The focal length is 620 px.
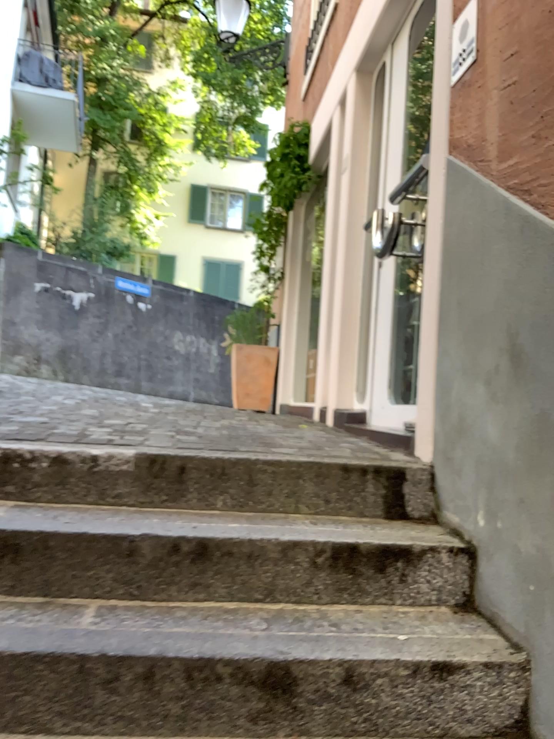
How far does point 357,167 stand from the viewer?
3.82 metres

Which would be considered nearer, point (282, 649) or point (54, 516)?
point (282, 649)

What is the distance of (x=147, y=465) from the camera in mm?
1832

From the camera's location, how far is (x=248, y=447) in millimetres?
2111

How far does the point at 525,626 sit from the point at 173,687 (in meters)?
0.74

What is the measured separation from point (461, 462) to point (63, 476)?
113 centimetres

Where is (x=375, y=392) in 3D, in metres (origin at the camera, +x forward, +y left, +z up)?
(3.05, -0.48, -0.12)

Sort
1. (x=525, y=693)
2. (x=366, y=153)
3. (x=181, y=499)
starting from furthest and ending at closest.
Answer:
1. (x=366, y=153)
2. (x=181, y=499)
3. (x=525, y=693)

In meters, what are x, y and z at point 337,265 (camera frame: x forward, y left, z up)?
(3.95, -0.38, 0.65)

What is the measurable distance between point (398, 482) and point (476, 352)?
0.50 meters

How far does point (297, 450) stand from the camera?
6.78 feet

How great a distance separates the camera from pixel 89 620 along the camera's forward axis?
134 centimetres

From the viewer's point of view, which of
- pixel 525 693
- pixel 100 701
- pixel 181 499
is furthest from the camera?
pixel 181 499

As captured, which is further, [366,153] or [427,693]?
[366,153]

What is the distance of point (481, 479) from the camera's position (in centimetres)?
158

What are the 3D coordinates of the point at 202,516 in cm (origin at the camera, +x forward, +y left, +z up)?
(166, 20, -40)

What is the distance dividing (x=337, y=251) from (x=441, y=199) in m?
2.03

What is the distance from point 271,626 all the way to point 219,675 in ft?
0.60

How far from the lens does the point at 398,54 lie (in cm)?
324

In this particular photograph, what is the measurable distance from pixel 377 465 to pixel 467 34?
52.4 inches

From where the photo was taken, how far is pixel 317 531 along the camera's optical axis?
1618 millimetres

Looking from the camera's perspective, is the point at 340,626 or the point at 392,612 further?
the point at 392,612

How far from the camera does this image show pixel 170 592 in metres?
1.51
